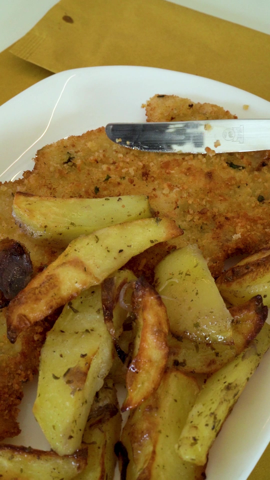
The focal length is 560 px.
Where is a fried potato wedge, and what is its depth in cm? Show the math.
Position in the image: (83, 268)
Edges: (7, 318), (167, 219)
Apparent span = √((167 − 7)² + (318 − 219)²) = 188 px
True span ≈ 9.7 cm
Depth = focal length × true span ÷ apparent span = 560 × 9.7 ÷ 188 = 28.9 cm
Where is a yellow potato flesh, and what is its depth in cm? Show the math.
Position in the image: (72, 371)
Edges: (55, 450), (91, 289)
Apparent span = √((91 − 55)² + (450 − 289)²) = 165 px
True span ≈ 8.0 cm
Depth = focal length × true span ÷ apparent span = 560 × 8.0 ÷ 165 = 27.2 cm
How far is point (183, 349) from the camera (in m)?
0.295
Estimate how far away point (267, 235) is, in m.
0.366
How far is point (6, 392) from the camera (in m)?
0.308
